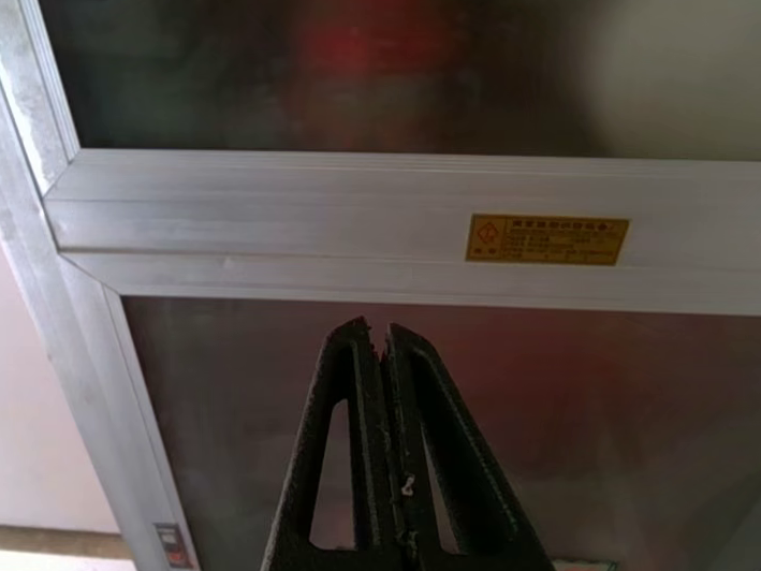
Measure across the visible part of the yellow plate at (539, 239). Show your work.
Physical span ≈ 8.8 cm
Edge pixels: (467, 237), (624, 242)
Span in the image = √((624 - 467)² + (242 - 237)²) = 157 px
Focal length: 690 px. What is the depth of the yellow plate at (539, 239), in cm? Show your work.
Depth = focal length · physical span / span in the image = 690 · 8.8 / 157 = 38.7 cm
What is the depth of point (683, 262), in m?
0.394
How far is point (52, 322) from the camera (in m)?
0.497
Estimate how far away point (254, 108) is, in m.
0.368
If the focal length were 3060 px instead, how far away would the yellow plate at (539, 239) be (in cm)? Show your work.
Depth = focal length · physical span / span in the image = 3060 · 8.8 / 157 = 171.5 cm
